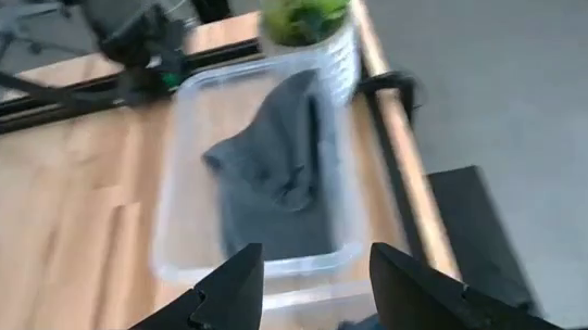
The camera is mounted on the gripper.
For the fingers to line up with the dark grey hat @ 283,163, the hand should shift 0.018 meters left.
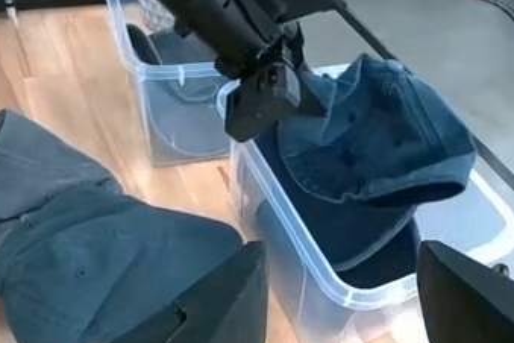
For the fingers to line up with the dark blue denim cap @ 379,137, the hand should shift 0.059 meters right.
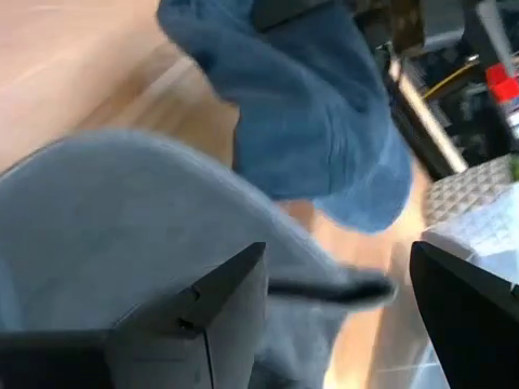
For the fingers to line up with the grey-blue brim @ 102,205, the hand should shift 0.109 meters left.
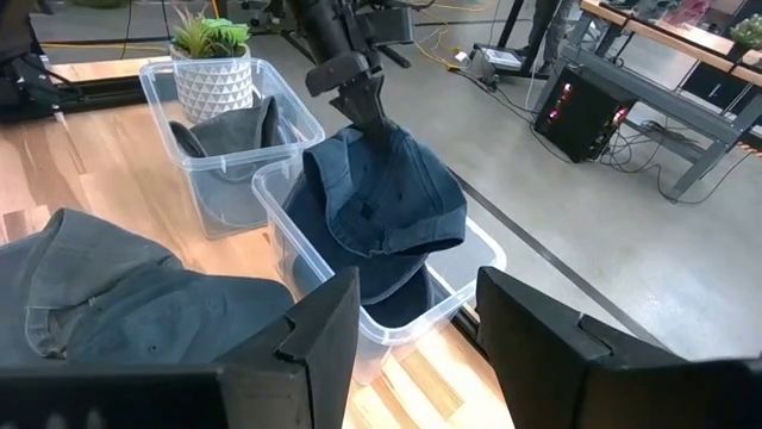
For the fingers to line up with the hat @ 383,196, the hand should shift 0.015 meters left.
